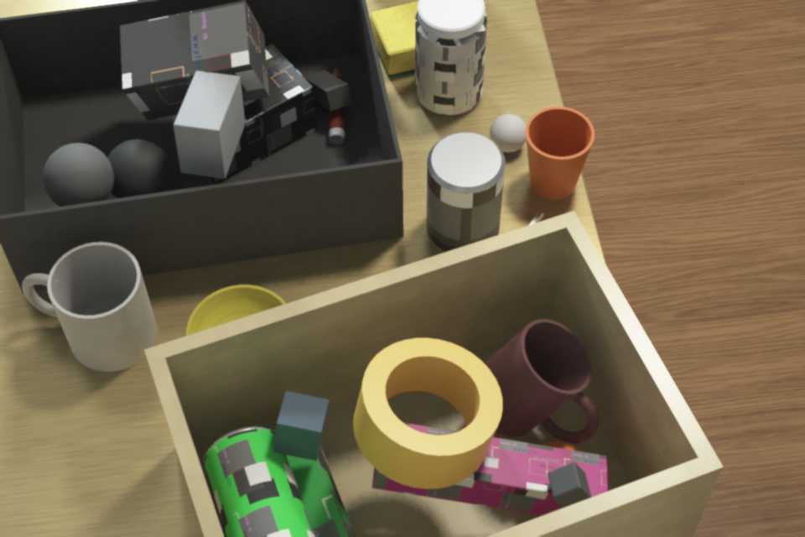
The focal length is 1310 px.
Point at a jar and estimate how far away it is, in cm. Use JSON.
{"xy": [449, 54], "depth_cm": 132.8}
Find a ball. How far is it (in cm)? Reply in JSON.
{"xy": [139, 169], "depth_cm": 127.7}
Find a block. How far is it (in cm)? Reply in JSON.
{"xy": [301, 425], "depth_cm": 104.4}
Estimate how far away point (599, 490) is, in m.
1.05
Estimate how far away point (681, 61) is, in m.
2.50
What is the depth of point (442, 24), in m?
1.31
